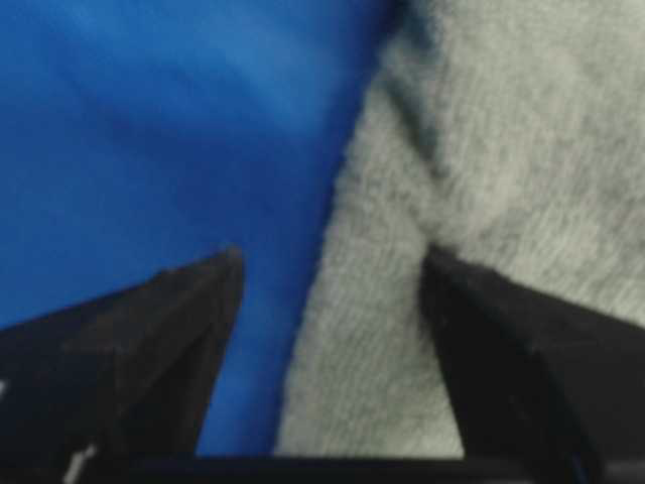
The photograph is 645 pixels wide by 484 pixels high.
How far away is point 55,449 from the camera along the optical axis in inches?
3.29

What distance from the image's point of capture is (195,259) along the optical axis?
0.161 meters

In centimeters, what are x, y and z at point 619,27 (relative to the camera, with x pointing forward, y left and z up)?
(13.4, -6.5, 4.4)

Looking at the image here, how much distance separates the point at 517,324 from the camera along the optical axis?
10.3cm

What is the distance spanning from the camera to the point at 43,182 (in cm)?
15.7

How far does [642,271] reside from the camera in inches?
5.53

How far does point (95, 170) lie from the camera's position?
0.157m

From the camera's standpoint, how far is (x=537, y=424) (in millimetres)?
93

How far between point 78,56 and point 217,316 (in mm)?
68

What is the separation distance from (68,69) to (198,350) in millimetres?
72

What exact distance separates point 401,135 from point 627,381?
6.8cm

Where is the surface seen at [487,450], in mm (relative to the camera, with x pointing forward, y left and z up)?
(120, -33, -40)

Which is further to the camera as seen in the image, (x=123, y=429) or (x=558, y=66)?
(x=558, y=66)

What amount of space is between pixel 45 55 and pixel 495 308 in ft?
0.375

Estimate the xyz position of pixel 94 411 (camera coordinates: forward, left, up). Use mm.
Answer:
(87, 30, -24)

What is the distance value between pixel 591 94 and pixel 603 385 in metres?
0.073

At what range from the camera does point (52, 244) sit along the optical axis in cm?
16.0

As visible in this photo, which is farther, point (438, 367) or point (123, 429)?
point (438, 367)

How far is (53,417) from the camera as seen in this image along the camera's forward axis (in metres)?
0.088
